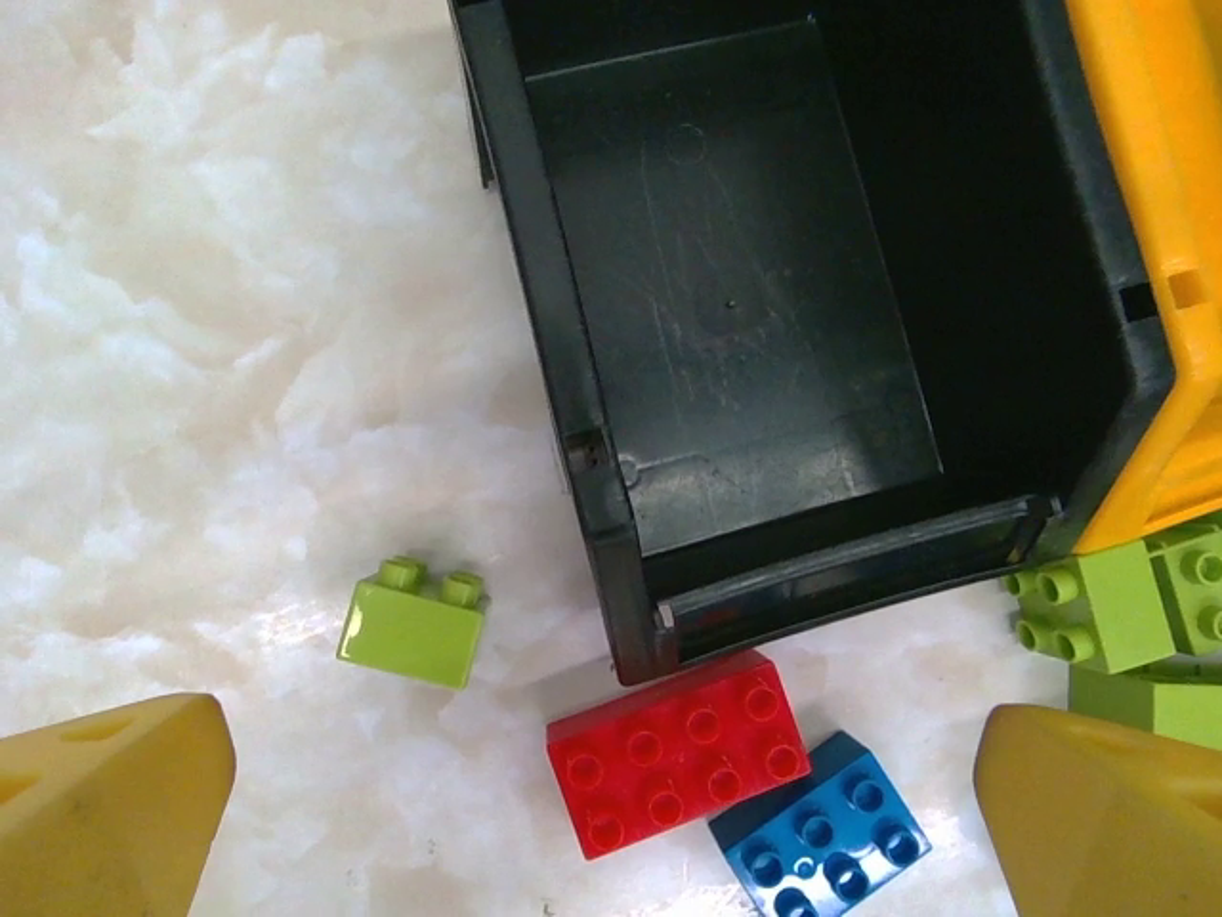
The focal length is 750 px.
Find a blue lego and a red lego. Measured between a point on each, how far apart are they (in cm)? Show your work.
Blue lego: pixel (812, 845), depth ≈ 19.2 cm
Red lego: pixel (690, 746), depth ≈ 19.4 cm
Gap in the image plane ≈ 4.0 cm
Depth gap = 19.4 − 19.2 = 0.2 cm
Distance = √(gap in the image plane² + depth gap²) = √(4.0² + 0.2²) = 4.0 cm
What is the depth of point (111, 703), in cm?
20.3
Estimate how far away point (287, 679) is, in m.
0.21
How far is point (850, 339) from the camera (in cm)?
22.0
